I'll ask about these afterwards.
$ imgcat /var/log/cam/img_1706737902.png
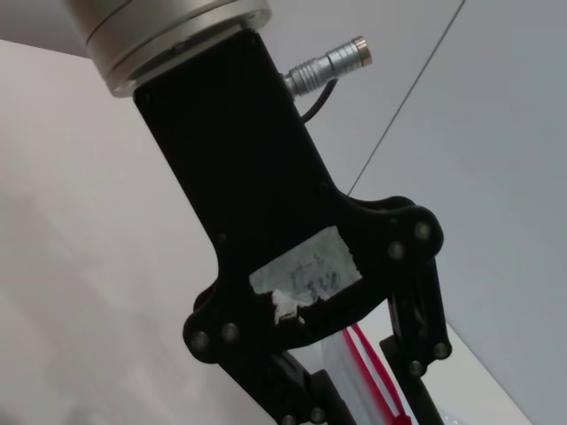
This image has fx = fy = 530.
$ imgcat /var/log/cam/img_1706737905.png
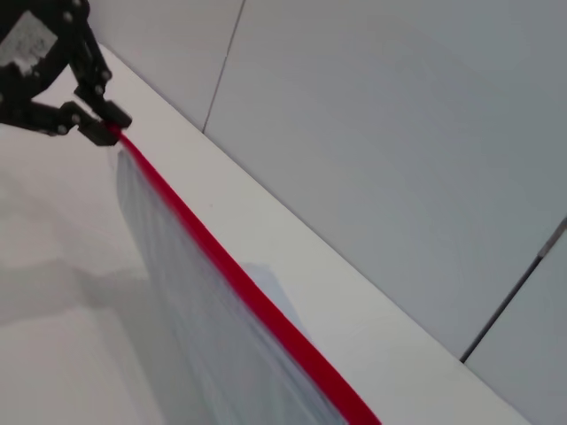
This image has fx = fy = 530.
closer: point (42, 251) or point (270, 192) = Point (42, 251)
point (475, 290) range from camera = 457 mm
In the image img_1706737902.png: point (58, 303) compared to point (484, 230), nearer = Point (58, 303)
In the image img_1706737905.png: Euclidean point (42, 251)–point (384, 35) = 325 mm
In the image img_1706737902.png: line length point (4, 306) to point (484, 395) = 397 mm
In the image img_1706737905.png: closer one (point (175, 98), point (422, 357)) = Point (422, 357)
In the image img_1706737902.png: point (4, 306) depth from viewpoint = 323 mm
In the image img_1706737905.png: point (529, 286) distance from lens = 428 mm
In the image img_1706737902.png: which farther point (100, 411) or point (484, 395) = Point (484, 395)
